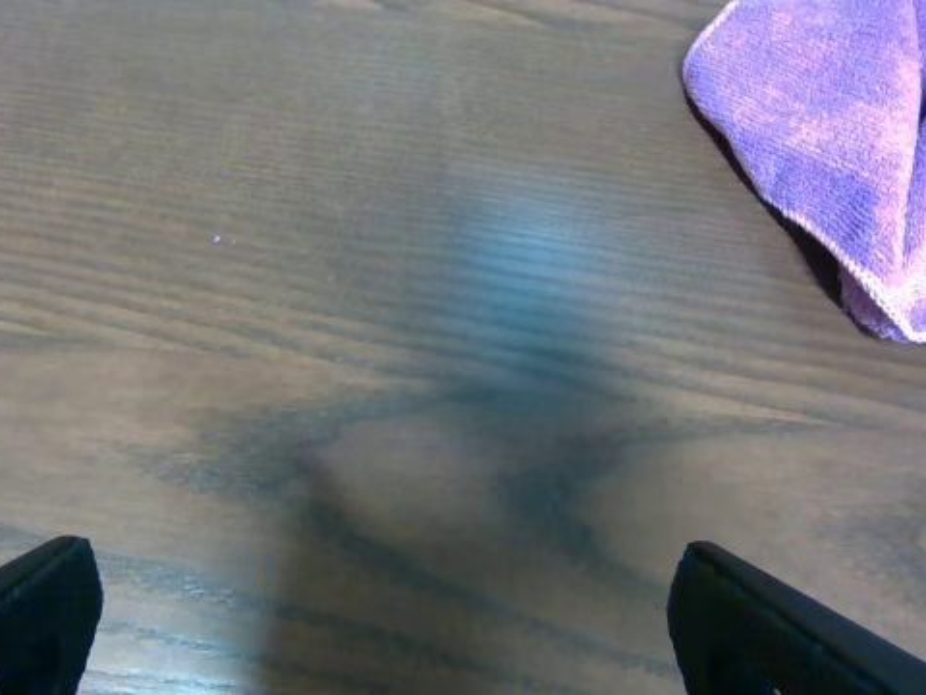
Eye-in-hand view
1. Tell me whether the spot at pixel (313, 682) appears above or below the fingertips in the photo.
below
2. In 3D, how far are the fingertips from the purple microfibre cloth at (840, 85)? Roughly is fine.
27 centimeters
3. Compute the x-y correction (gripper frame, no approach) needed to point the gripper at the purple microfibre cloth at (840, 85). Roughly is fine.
18 centimeters to the right / 6 centimeters up
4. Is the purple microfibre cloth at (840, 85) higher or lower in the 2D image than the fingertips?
higher
